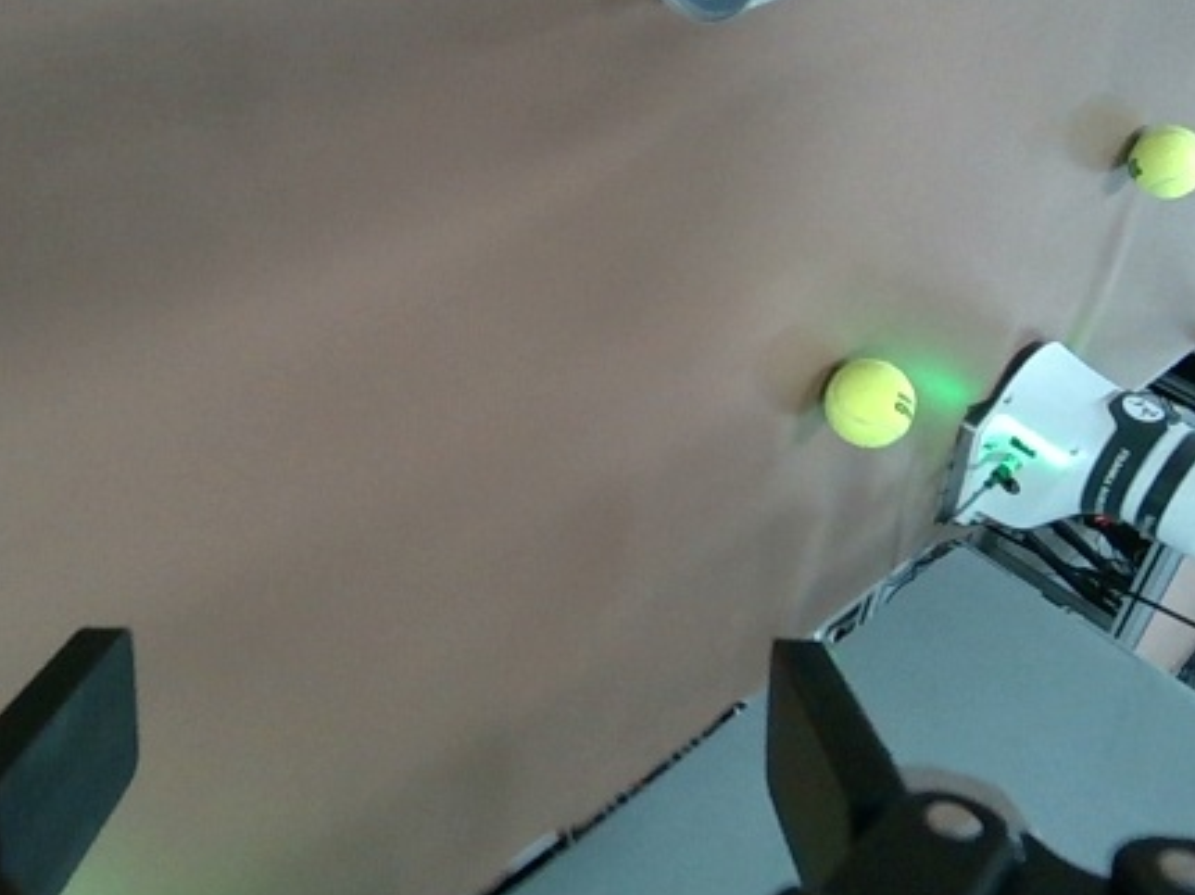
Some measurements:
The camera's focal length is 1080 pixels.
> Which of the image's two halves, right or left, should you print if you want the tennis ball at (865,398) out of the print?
left
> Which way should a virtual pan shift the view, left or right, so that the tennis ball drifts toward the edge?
left
